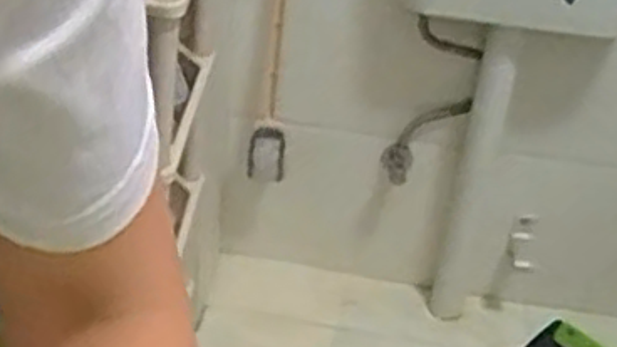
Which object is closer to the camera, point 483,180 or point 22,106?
point 22,106

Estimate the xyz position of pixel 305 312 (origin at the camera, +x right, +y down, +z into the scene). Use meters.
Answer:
(-0.005, 0.214, 1.528)

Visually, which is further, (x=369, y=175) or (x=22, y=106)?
(x=369, y=175)

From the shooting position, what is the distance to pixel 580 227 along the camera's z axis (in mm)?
1507

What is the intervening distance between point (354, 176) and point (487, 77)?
0.850 ft

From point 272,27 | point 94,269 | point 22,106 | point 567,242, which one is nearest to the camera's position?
point 22,106

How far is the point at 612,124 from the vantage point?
4.702 ft

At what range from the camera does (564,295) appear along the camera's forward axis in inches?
59.84

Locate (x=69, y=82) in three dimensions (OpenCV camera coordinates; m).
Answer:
(-0.070, -0.026, 0.282)

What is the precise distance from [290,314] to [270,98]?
13.40 inches

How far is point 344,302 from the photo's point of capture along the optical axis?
1.544 m

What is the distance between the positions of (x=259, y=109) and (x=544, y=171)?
433mm

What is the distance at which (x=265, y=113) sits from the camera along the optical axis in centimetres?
143.7

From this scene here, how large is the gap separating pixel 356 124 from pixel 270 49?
6.61 inches

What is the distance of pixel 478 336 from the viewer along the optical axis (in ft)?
5.067

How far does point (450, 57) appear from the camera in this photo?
1.354m

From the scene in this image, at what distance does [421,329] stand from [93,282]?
1.215 meters

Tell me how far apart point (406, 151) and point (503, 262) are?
242 mm

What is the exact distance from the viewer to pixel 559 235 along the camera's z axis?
4.983 ft

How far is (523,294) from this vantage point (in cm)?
154.0

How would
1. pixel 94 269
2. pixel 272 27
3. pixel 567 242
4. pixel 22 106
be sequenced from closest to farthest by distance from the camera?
pixel 22 106
pixel 94 269
pixel 272 27
pixel 567 242

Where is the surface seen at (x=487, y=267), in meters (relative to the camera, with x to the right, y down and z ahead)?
(0.274, 0.145, 1.556)

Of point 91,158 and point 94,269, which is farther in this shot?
point 94,269
